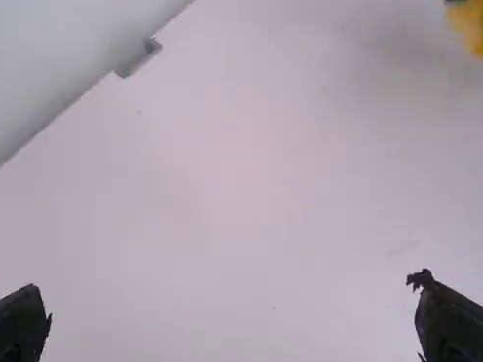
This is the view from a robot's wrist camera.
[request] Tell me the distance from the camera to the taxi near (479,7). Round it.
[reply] 28 cm
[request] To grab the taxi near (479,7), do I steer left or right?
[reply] Right
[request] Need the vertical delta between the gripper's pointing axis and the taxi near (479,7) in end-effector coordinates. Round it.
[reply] 6 cm up
